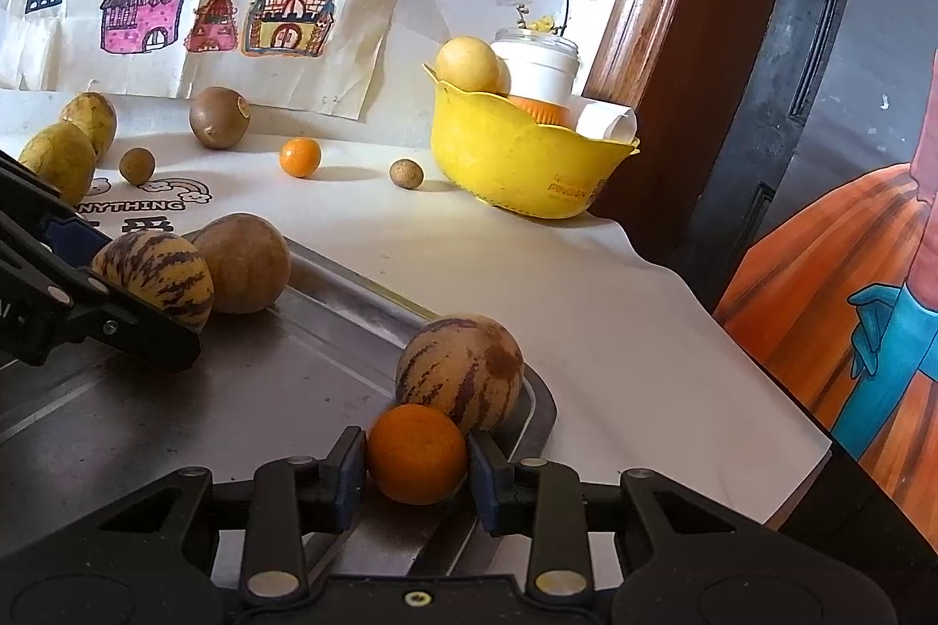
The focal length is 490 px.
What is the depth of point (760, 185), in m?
0.52
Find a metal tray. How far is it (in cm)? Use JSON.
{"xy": [326, 350], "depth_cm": 21.7}
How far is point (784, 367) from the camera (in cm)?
52.4
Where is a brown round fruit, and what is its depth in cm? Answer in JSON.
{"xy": [462, 368], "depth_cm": 17.1}
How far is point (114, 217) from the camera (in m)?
0.26
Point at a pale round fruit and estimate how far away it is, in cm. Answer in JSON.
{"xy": [465, 63], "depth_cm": 35.9}
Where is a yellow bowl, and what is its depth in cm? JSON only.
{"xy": [523, 167], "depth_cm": 38.5}
